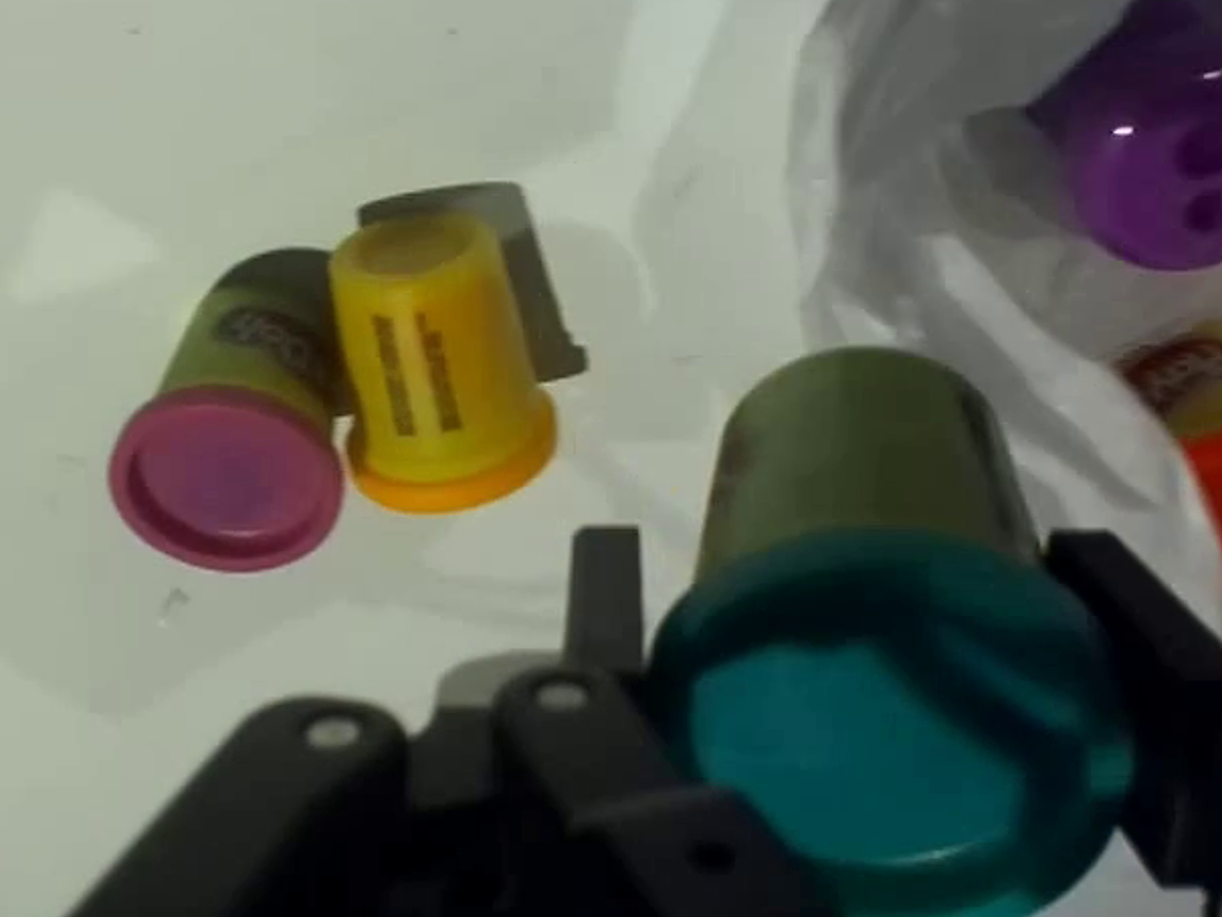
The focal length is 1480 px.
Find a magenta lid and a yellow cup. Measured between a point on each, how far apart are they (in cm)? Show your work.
Magenta lid: pixel (219, 463), depth ≈ 32.5 cm
Yellow cup: pixel (453, 439), depth ≈ 32.9 cm
Offset across the image ≈ 5.1 cm
Depth offset = 32.9 - 32.5 = 0.4 cm
Total distance = √(offset across the image² + depth offset²) = √(5.1² + 0.4²) = 5.1 cm
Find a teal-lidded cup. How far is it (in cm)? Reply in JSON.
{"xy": [883, 691], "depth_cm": 14.2}
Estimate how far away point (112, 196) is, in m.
0.34
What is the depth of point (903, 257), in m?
0.26
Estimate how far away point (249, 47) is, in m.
0.32
